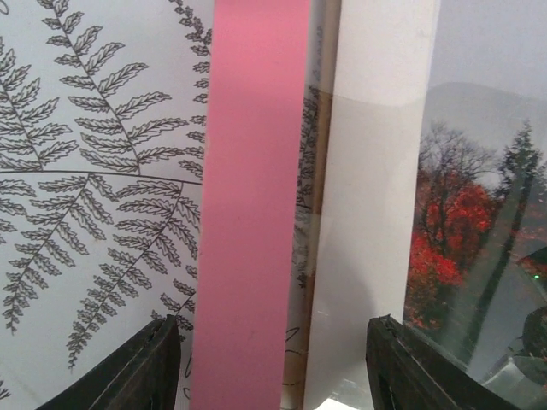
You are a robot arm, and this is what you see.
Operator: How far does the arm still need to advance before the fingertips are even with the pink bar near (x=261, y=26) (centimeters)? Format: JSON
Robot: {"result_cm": 1.5}
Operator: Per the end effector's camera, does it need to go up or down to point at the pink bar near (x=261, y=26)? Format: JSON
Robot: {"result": "up"}
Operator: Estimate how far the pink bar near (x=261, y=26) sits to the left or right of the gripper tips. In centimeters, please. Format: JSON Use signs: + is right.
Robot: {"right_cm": -0.3}
